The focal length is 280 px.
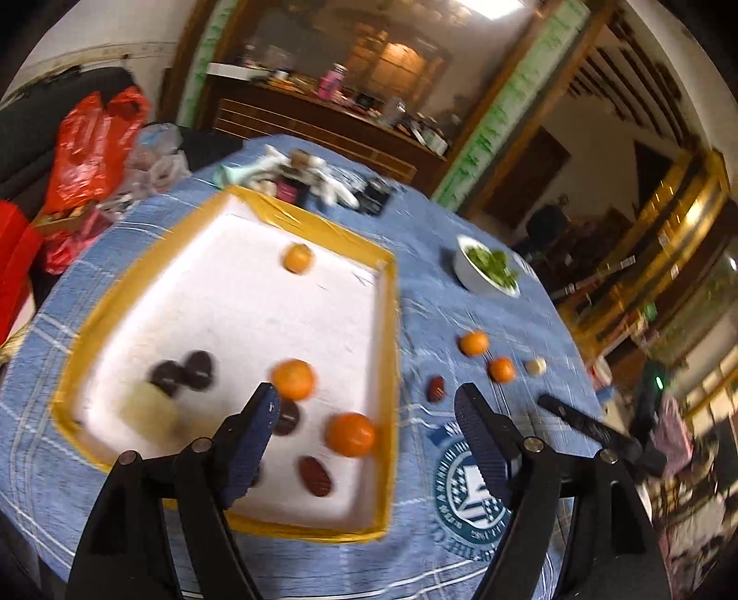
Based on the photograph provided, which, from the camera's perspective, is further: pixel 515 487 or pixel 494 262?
pixel 494 262

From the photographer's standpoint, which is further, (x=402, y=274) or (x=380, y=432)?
(x=402, y=274)

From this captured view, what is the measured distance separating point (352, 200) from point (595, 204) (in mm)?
5409

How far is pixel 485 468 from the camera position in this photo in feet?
0.256

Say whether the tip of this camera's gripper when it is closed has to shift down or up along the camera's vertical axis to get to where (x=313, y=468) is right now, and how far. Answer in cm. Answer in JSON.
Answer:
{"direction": "down", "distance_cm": 7.0}

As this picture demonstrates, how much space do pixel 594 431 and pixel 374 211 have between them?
1.539ft

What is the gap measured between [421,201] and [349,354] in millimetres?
526

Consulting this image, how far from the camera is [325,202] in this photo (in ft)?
1.316

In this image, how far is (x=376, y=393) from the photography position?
0.775 ft

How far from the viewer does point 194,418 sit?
15.9 centimetres

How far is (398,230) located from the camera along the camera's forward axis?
49.6cm

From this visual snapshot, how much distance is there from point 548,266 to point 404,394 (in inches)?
143.42

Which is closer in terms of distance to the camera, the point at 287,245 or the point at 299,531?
the point at 299,531

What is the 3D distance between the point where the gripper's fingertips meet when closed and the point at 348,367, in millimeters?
126

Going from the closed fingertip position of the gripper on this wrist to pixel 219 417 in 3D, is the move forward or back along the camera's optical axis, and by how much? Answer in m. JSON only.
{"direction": "forward", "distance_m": 0.039}

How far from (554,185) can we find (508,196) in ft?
3.262

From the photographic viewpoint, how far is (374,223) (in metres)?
0.468

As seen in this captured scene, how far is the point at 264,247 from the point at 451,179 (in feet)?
4.297

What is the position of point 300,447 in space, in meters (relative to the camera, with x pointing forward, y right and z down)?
(0.184, -0.048, 0.098)

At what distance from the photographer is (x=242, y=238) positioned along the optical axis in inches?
11.66

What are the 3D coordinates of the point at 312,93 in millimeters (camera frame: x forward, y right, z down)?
(944, -242, -941)

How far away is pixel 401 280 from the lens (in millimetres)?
381

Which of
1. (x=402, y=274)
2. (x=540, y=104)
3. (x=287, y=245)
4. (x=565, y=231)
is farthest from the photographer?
(x=565, y=231)

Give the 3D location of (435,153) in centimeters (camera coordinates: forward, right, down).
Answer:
(109.3, 30.0, -69.8)

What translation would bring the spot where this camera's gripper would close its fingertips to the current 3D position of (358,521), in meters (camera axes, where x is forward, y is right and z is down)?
(0.026, -0.006, 0.111)

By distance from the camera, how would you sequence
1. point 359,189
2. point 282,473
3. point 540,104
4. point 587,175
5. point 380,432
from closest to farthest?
1. point 282,473
2. point 380,432
3. point 359,189
4. point 540,104
5. point 587,175

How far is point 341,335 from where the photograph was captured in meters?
0.276
